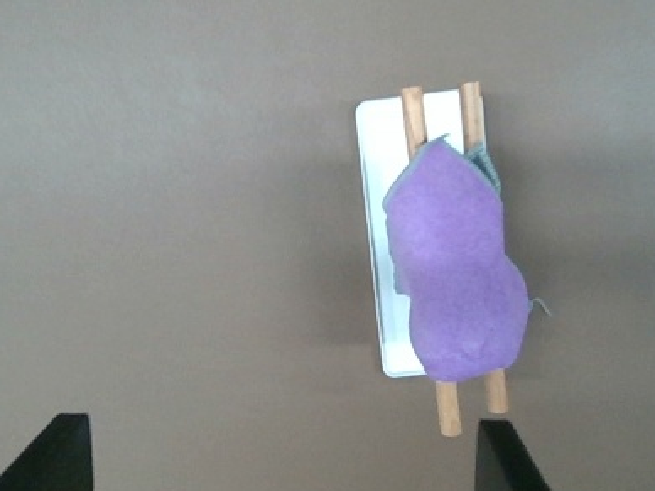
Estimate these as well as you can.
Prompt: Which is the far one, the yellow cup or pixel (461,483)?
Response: This image doesn't seem to have a yellow cup in it.

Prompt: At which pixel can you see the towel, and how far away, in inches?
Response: (458,272), 17.4 in

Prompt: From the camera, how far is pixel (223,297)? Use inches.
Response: About 23.0 in.

